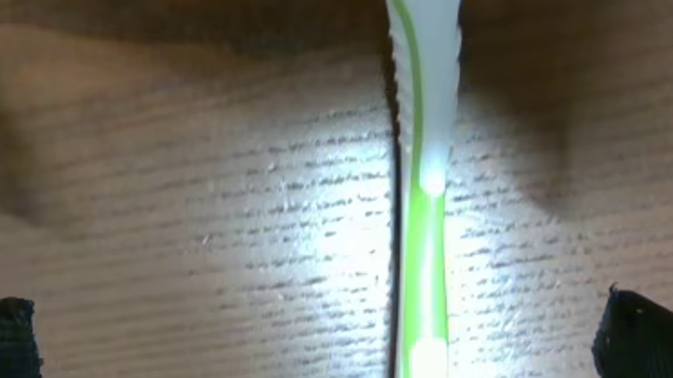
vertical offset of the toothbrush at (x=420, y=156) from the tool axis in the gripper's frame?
It's 2.3 cm up.

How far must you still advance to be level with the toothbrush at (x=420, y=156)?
1.5 cm in the pointing direction.

